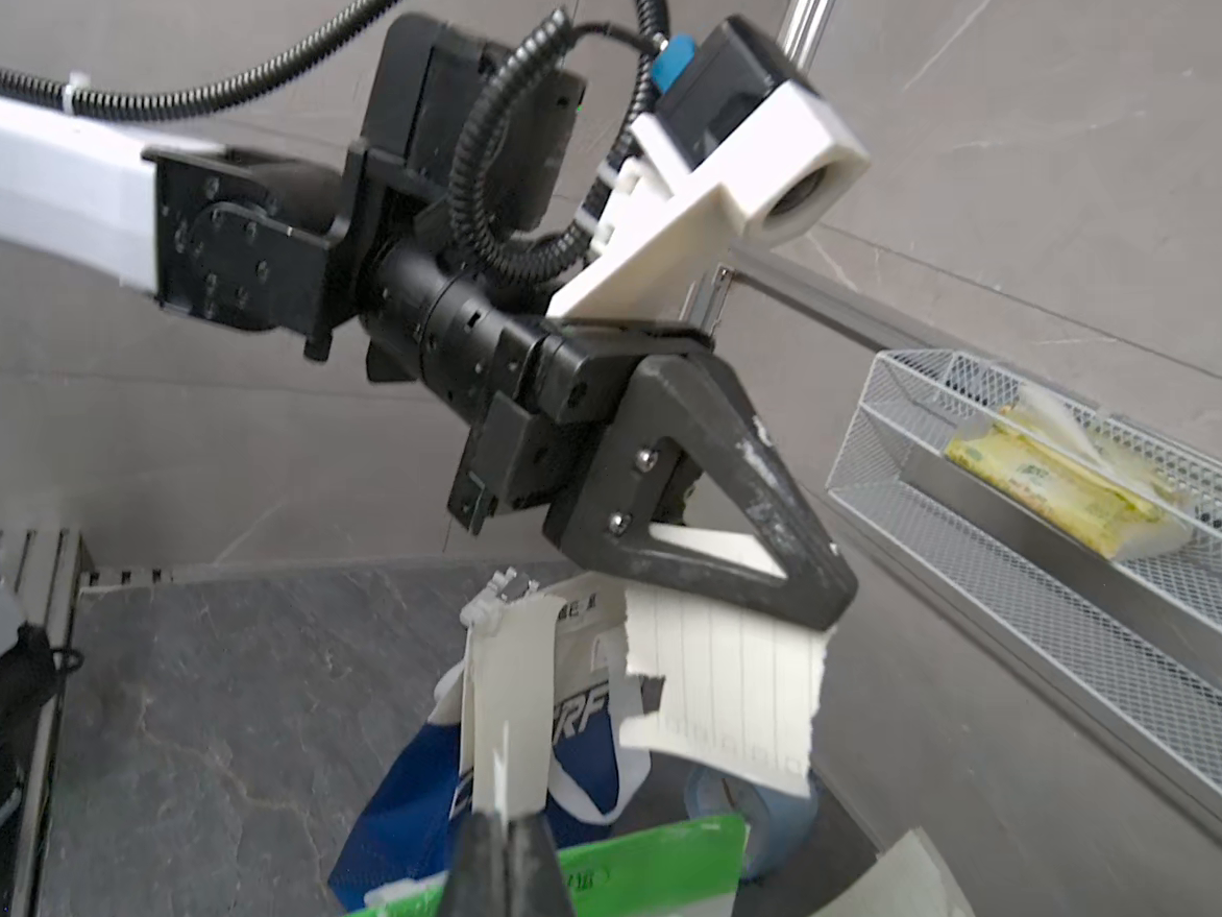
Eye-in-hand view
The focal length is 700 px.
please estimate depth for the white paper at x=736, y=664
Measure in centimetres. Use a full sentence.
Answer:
The white paper at x=736, y=664 appears at a camera distance of 19.7 centimetres.
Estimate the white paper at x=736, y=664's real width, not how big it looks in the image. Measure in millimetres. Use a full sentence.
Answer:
Side to side, the width of the white paper at x=736, y=664 is about 55 millimetres.
